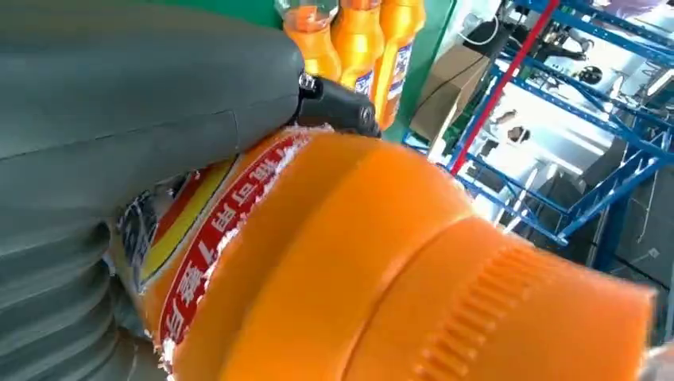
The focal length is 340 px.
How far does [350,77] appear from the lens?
47.3cm
